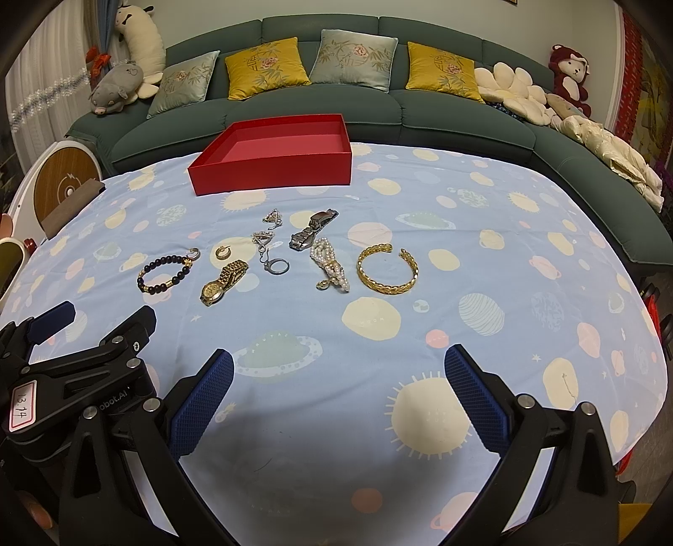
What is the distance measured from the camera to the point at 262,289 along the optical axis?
22.9 cm

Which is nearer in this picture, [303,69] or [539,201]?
[539,201]

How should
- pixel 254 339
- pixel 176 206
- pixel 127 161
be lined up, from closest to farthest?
pixel 254 339 < pixel 176 206 < pixel 127 161

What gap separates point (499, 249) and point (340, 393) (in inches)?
9.64

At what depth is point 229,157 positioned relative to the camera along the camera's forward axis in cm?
44.2

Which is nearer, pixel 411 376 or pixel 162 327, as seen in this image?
pixel 411 376

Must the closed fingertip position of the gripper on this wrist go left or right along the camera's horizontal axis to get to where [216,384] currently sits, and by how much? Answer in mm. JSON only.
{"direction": "left", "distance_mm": 49}

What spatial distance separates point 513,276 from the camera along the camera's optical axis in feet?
0.780

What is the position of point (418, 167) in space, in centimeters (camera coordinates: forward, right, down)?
(40.1, 13.9, -17.9)

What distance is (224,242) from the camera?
0.900ft

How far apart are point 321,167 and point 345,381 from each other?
272 mm

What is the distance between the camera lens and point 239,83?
3.232ft

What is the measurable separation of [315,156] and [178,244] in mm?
209

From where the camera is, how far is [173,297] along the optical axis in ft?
0.726

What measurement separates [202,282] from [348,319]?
14.9cm

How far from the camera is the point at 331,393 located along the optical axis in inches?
6.58

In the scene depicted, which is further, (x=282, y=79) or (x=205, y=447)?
(x=282, y=79)

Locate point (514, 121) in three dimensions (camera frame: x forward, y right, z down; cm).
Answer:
(85.6, 84.3, -72.0)

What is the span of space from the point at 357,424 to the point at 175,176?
507mm

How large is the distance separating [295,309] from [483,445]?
18.6 cm

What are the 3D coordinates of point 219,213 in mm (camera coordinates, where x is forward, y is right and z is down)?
(313, -156, -78)

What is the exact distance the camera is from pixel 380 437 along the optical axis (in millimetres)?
145

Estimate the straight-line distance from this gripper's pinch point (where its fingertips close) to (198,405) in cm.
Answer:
7.6

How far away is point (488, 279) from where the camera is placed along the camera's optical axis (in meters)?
0.236

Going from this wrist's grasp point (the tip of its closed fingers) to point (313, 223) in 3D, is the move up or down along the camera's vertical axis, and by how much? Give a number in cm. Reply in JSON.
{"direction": "up", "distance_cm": 9.0}

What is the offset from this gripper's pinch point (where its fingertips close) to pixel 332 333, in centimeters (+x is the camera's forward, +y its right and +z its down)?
(7.1, -0.4, 1.1)

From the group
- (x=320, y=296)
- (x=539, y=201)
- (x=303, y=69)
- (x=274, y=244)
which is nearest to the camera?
(x=320, y=296)
